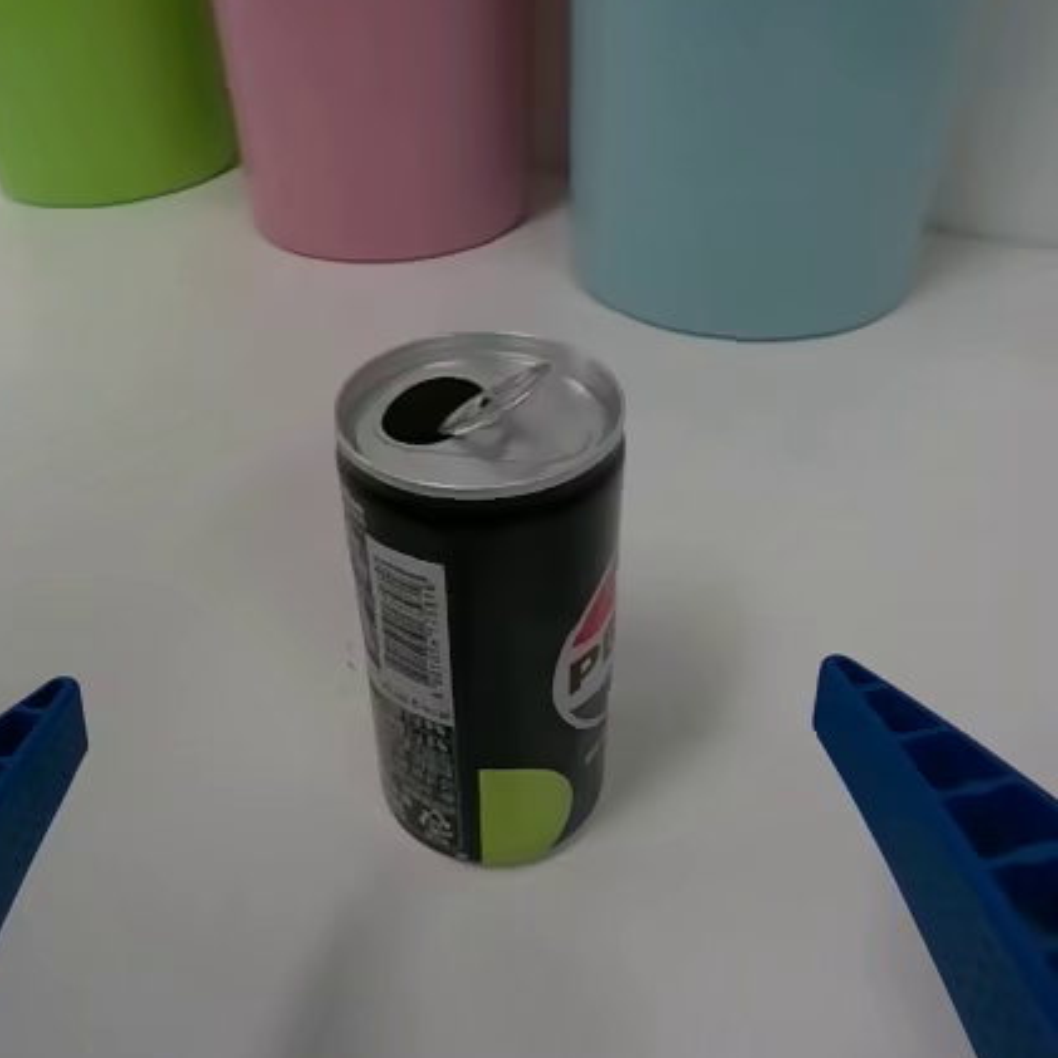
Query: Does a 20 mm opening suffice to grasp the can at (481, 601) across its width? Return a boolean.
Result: False
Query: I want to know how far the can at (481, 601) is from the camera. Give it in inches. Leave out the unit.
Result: 6.5
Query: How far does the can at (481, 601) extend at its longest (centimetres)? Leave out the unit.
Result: 11.1
